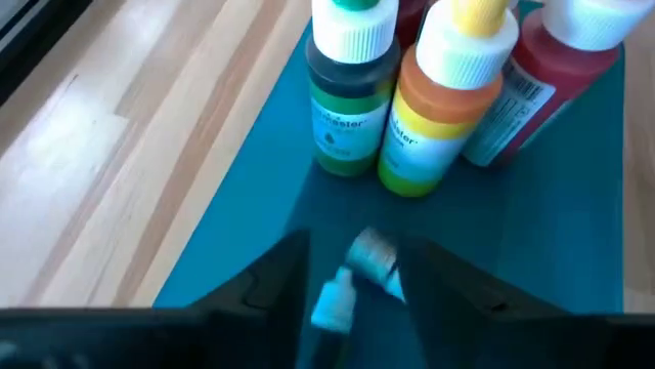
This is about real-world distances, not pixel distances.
Question: How far are pixel [282, 162] and pixel [232, 286] from each other?
Answer: 12.5 cm

Question: Check the photo: how much farther is pixel [282, 162] than pixel [463, 317]?
Answer: 11.9 cm

Question: depth of pixel [149, 250]
Answer: 16.8 cm

Question: Depth-wise, how much farther is pixel [183, 60] than pixel [232, 286]?
Answer: 15.4 cm

Question: Does pixel [400, 71] appear deeper in the image than pixel [126, 168]?
Answer: no

Question: In three-dimensional space, how far apart are pixel [126, 168] and pixel [463, 317]?
Answer: 19.1 cm

Question: Compute the norm of the vector from pixel [149, 250] to pixel [400, 71].
Answer: 14.7 cm

